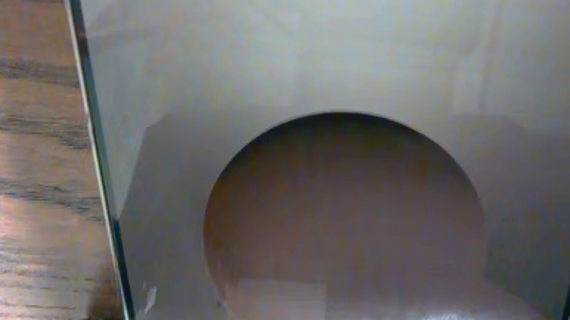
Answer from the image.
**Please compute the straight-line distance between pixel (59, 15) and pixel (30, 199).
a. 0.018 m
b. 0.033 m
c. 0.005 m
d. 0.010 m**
b.

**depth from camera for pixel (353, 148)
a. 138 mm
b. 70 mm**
b.

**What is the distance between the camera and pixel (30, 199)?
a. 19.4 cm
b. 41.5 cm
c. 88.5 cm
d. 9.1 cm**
d.

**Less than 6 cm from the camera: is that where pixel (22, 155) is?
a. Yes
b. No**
b.

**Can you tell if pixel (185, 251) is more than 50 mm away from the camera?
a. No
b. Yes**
b.

